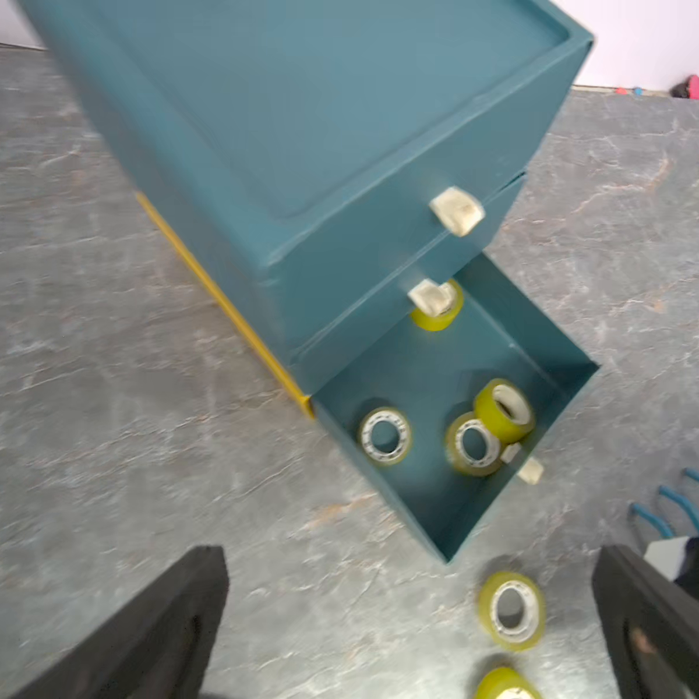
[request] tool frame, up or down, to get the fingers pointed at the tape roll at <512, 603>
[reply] down
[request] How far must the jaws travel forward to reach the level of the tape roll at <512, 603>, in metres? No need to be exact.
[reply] about 0.12 metres
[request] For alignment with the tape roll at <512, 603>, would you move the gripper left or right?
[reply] right
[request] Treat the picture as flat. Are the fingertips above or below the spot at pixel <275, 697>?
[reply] above
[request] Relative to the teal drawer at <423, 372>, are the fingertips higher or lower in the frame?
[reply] lower
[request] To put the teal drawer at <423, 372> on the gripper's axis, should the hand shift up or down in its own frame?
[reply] down
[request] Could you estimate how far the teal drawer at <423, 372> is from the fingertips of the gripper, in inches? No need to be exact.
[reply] about 10 inches
